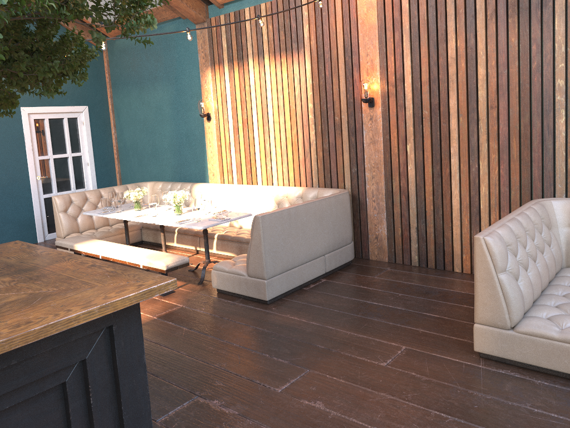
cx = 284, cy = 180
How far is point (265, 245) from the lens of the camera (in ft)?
14.9

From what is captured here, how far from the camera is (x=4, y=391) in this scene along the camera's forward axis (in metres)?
1.90

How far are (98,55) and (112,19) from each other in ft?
19.0

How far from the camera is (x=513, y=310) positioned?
3180mm

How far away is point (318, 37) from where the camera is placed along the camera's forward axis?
19.4 ft

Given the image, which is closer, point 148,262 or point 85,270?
point 85,270

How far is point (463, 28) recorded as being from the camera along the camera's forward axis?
4.81 metres

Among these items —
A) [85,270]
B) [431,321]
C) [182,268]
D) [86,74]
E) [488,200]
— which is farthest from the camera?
[182,268]

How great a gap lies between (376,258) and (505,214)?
5.20ft

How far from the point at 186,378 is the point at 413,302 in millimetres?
2141

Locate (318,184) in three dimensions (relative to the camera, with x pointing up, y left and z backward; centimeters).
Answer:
(-5, -42, -622)

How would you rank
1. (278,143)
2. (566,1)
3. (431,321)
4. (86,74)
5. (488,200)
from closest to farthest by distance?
1. (86,74)
2. (431,321)
3. (566,1)
4. (488,200)
5. (278,143)

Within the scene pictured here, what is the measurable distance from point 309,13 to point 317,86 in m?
0.88

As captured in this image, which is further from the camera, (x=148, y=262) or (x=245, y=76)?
(x=245, y=76)

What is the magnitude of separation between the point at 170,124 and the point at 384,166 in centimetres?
396

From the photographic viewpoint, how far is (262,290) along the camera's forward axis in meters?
4.59

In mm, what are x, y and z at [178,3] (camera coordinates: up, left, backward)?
(2453, 1473, -6806)

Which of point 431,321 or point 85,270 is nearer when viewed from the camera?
point 85,270

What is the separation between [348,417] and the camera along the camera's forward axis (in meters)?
2.80

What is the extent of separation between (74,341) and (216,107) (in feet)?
17.7

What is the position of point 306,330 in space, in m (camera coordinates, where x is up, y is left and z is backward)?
(-1.22, -0.18, -4.01)

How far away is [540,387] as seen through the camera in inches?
117

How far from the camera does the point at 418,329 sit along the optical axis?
389cm
